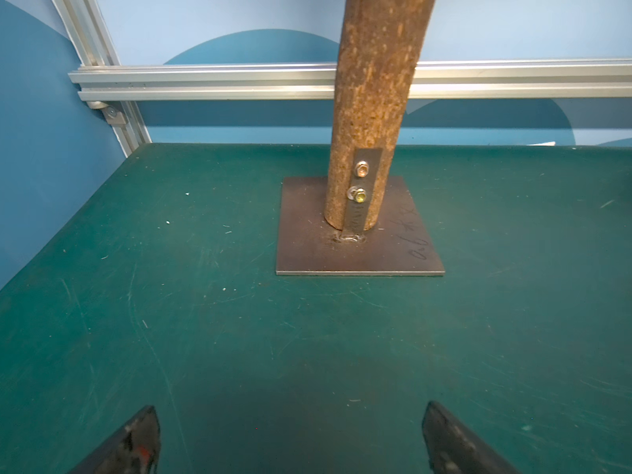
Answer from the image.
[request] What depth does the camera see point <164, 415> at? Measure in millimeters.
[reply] Relative to the camera, point <164, 415> sits at a depth of 146 mm.
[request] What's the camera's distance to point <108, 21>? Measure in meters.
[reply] Point <108, 21> sits 0.320 m from the camera.
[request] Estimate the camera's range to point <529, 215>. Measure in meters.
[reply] The range from the camera to point <529, 215> is 0.282 m.
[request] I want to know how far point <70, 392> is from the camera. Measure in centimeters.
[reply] Relative to the camera, point <70, 392> sits at a depth of 15.1 cm.
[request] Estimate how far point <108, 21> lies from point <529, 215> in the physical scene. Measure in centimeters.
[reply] Straight-line distance, point <529, 215> to point <108, 21>: 52.3 cm.
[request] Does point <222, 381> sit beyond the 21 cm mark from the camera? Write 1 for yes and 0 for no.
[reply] 0
